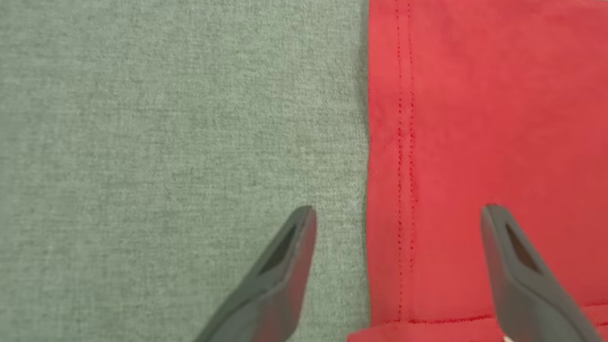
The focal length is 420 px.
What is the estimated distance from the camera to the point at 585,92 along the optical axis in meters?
0.180

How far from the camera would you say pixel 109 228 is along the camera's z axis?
5.79 inches

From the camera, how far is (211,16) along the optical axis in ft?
0.595

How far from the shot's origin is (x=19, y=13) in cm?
17.6

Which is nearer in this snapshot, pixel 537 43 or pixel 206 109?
pixel 206 109

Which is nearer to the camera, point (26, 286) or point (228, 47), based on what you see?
point (26, 286)

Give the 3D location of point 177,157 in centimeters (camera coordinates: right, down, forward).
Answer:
(-4.3, -0.4, 15.7)

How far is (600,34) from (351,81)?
0.455 feet

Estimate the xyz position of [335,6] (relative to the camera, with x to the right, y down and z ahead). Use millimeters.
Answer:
(15, -73, 190)

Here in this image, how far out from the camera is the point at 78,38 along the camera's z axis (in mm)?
173

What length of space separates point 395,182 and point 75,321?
0.373ft

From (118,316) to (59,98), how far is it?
0.079 metres

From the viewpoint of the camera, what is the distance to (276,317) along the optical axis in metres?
0.083

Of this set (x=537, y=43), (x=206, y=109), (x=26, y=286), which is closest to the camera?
(x=26, y=286)

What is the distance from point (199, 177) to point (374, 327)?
0.080m

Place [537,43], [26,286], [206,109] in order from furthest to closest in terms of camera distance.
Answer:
[537,43]
[206,109]
[26,286]

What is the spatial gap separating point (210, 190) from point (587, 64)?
0.610 feet

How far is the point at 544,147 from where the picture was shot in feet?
0.553

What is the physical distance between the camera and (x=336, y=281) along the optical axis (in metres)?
0.146

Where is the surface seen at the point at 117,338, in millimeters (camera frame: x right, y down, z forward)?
(-57, 52, 136)

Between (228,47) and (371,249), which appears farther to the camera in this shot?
(228,47)

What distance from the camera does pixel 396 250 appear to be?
0.145 m
